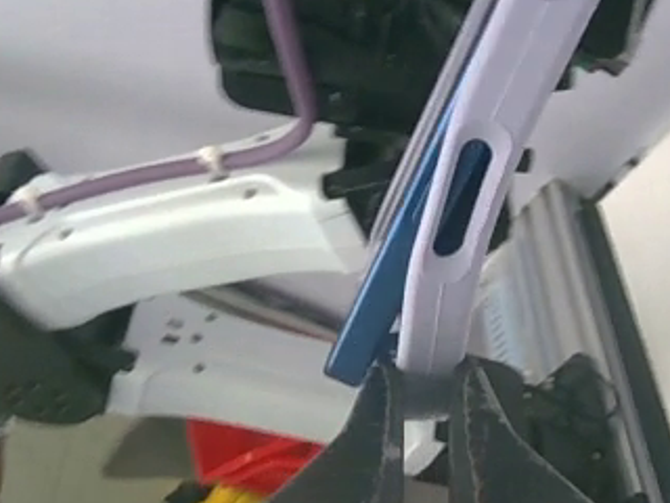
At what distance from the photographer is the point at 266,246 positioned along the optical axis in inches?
13.55

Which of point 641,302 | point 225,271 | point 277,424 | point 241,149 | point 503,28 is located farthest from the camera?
point 641,302

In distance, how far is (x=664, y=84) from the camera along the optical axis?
71.2 centimetres

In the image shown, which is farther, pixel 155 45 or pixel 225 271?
pixel 155 45

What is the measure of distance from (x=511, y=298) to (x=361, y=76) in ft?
1.670

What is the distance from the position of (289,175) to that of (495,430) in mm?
230

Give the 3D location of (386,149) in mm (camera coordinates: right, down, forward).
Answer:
(20, -39, 312)

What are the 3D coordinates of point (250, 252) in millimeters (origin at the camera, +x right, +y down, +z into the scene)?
(-35, 0, 350)

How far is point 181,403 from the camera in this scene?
449mm

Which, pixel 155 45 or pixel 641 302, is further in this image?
pixel 155 45

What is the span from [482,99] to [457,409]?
46 mm

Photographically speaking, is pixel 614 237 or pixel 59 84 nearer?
pixel 614 237

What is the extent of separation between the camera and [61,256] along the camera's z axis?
0.363 m

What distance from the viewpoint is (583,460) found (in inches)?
21.68

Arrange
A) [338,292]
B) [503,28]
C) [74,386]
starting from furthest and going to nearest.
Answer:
[338,292]
[74,386]
[503,28]

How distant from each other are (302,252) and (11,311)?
140mm

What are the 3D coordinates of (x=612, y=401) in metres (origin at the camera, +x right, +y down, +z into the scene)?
(0.204, 0.109, 0.577)

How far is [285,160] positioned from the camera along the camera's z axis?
0.328m

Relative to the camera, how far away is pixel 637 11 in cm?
16.8

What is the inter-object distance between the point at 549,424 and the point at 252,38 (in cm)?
39.1

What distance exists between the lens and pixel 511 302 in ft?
2.480

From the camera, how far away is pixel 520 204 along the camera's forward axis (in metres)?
0.816

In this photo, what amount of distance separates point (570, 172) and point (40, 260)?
1.833ft
